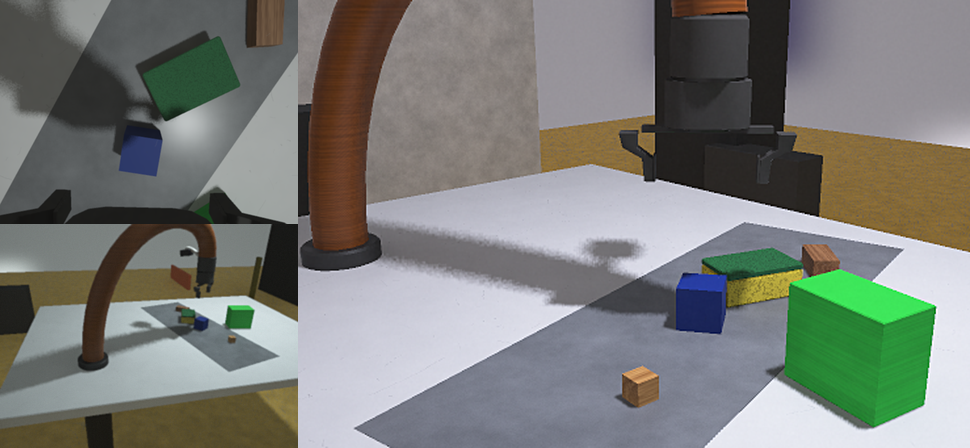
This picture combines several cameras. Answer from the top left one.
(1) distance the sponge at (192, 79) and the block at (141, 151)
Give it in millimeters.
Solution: 92 millimeters
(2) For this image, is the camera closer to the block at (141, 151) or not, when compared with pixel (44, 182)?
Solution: yes
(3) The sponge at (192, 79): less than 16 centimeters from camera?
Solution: no
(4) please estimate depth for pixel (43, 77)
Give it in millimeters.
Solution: 261 millimeters
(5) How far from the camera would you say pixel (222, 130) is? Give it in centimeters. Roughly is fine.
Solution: 28 centimeters
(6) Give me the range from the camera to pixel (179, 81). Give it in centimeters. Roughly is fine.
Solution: 23 centimeters
